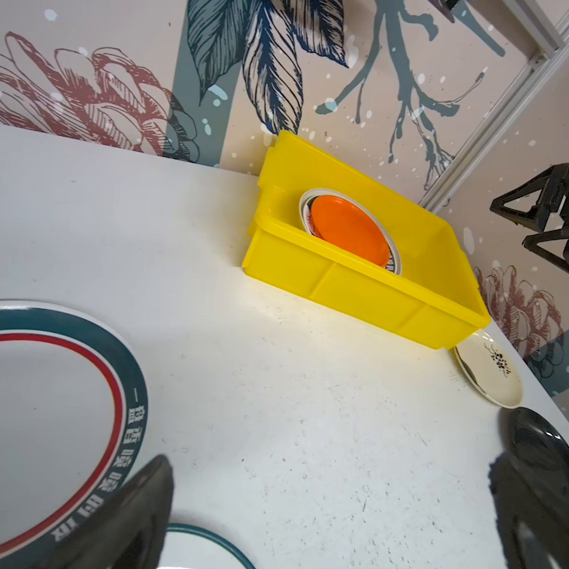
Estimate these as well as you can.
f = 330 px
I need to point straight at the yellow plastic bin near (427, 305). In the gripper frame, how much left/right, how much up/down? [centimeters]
13.8 right; 13.9 down

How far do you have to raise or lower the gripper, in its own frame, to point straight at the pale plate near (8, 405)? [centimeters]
9.0 down

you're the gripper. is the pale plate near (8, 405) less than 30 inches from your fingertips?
yes

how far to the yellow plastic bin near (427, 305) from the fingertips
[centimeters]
38.1

